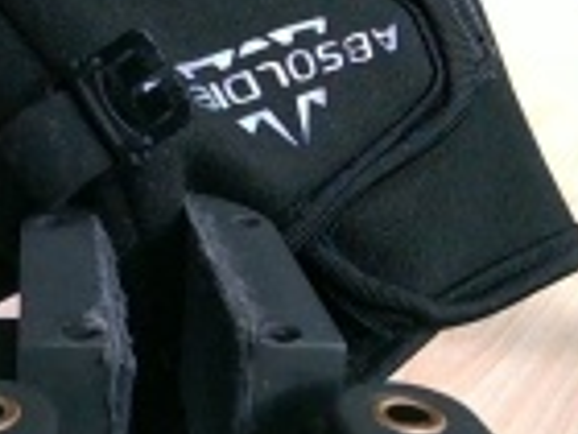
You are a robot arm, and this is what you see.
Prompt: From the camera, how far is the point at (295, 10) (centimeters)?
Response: Roughly 12.5 centimeters.

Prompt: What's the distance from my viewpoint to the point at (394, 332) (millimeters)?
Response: It's about 127 millimeters away.

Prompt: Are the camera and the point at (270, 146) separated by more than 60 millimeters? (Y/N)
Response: Y

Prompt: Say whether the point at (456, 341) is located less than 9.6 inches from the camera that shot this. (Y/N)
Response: N

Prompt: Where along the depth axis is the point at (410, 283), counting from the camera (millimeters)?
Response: About 129 millimeters from the camera.

